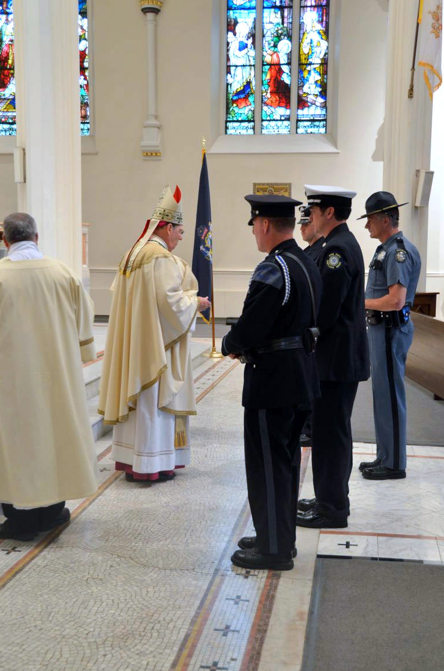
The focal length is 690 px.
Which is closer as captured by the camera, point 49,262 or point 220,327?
point 49,262

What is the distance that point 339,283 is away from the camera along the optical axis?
10.9 ft

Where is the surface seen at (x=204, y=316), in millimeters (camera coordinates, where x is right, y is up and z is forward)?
(-205, 222, 8056)

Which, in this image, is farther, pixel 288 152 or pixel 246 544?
pixel 288 152

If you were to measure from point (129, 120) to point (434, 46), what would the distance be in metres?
6.06

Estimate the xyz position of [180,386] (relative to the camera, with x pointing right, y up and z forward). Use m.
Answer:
(-0.26, -0.32, 4.25)

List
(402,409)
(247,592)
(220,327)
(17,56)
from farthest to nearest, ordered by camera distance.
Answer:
(220,327) → (17,56) → (402,409) → (247,592)

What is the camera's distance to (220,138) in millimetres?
12294

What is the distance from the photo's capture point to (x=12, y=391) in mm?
3214

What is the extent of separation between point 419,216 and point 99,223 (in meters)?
6.11

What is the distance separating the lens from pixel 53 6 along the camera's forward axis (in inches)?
252

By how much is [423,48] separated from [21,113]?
14.9ft

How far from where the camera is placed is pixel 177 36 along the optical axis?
39.2ft

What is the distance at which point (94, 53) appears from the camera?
12316 mm

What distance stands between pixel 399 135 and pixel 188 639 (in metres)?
7.40

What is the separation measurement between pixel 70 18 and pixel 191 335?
5249 mm

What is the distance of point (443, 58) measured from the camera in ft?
38.8

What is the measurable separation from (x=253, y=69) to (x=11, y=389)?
10.7 meters

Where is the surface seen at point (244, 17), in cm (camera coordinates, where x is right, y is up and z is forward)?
(40, 574, 1240)

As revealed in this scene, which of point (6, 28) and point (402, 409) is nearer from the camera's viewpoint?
point (402, 409)

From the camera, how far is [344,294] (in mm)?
3361

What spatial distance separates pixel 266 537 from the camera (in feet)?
9.80

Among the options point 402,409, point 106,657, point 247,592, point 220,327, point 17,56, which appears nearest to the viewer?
point 106,657
